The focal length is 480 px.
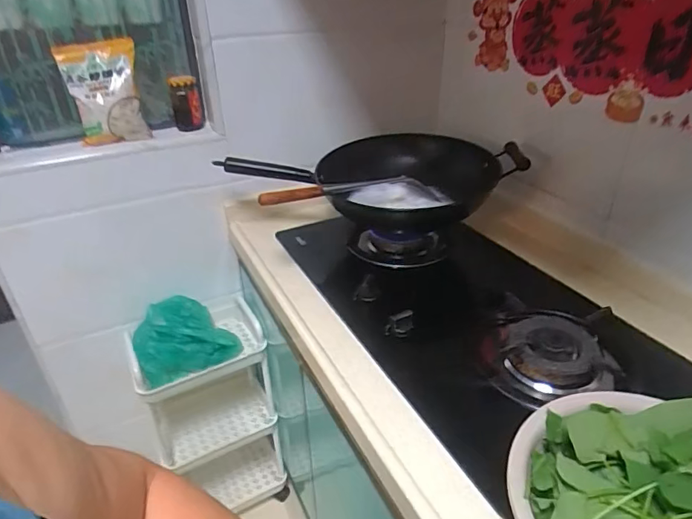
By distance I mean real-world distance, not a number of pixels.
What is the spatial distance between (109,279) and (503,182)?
102.1cm

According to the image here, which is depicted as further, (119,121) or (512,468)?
(119,121)

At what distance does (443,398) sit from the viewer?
102.7 cm

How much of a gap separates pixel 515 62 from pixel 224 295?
912 mm

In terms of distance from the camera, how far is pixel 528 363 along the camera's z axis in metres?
0.691

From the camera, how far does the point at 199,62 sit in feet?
3.499

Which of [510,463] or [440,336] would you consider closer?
[510,463]

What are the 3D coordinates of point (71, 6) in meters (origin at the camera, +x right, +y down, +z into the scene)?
(-0.573, -0.527, 1.000)

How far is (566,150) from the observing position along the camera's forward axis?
1008 millimetres

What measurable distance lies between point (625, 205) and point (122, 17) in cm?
113.0

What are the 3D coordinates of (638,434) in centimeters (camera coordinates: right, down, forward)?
(31.2, 18.6, 51.1)

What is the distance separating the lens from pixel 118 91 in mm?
1003

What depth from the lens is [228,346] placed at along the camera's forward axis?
1.150m

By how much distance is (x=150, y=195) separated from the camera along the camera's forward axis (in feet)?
3.783

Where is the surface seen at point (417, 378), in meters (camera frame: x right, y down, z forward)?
(0.156, 0.258, 1.040)

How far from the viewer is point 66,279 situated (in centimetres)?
124.9

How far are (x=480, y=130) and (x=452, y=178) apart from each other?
0.304 m

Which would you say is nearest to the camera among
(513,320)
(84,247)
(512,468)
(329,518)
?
(512,468)

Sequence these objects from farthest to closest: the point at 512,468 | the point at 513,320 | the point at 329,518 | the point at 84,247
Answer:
1. the point at 329,518
2. the point at 84,247
3. the point at 513,320
4. the point at 512,468

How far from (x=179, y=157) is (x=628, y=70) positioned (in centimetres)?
92.4

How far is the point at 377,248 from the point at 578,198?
1.422ft

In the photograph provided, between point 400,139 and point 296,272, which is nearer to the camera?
point 296,272

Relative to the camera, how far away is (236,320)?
1.271m
